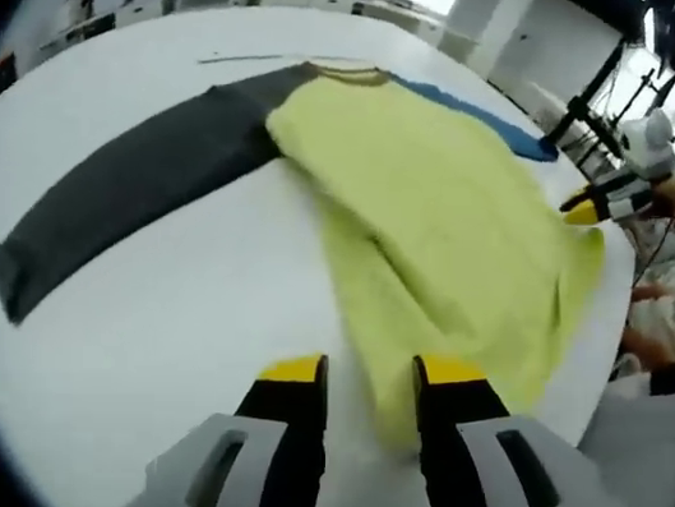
- From where this photo was taken, how far away is the white table located at [142, 312]?
(a) 11.3 cm
(b) 22.5 cm
- a
- Q: distance between the white table located at [142, 312] and the surface at [516, 358]?
(a) 22.7 cm
(b) 47.9 cm
- a
- Give an estimate of the distance between the surface at [555, 415] and the surface at [364, 219].
(a) 20.8 cm
(b) 30.1 cm
- a
- Which is at less depth: the surface at [516, 358] or the surface at [225, 328]?
(a) the surface at [516, 358]
(b) the surface at [225, 328]
- b
- what is distance between the surface at [269, 231] and the surface at [406, 310]
(a) 9.2 cm
(b) 4.5 cm
- a
- quick q: the surface at [269, 231] under 26 cm from the cam?
(a) Yes
(b) No
- a
- From the camera, how far is the surface at [368, 409]?
(a) 11.6 cm
(b) 18.3 cm
(c) 7.3 cm
- a
